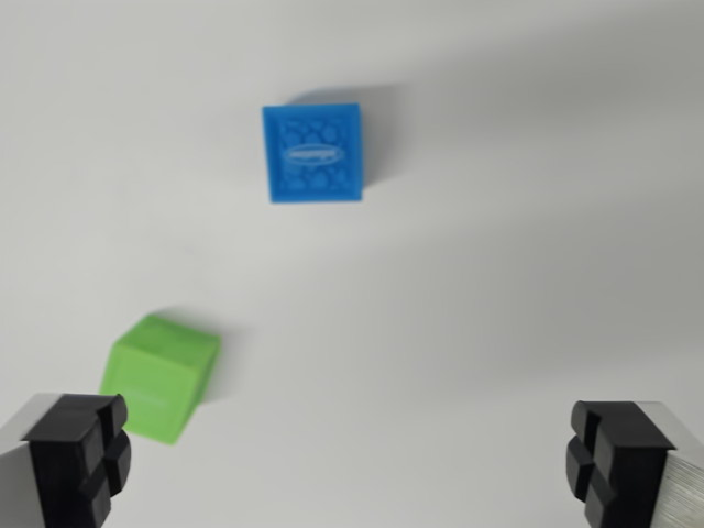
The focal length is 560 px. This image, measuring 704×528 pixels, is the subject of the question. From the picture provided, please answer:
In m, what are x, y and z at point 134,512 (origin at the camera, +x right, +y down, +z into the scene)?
(-0.172, 0.188, 0.429)

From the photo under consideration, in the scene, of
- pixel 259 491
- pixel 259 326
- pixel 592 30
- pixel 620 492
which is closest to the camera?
pixel 620 492

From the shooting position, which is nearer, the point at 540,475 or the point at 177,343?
the point at 177,343

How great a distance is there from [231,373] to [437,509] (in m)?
0.187

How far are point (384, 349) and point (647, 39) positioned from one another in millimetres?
258

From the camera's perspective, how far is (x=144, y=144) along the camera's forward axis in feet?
1.195

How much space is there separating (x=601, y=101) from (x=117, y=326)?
356 millimetres

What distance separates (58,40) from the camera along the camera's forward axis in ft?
1.148

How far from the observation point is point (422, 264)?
1.244 ft

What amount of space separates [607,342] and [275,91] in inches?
11.07

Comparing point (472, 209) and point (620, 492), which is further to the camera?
point (472, 209)

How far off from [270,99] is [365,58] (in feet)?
0.215

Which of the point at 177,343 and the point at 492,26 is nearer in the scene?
the point at 492,26

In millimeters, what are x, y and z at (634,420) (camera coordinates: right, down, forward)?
(48, 27, 99)

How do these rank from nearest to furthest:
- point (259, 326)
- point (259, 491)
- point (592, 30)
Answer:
1. point (592, 30)
2. point (259, 326)
3. point (259, 491)

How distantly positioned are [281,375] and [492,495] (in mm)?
183

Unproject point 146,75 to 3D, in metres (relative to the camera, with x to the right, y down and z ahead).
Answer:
(-0.134, -0.120, 0.354)

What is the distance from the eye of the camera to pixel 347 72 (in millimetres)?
351

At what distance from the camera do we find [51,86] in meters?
0.357

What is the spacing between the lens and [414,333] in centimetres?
39.1

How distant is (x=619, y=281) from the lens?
37.9 centimetres

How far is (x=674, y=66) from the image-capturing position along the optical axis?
34.6cm

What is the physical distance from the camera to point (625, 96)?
1.150ft
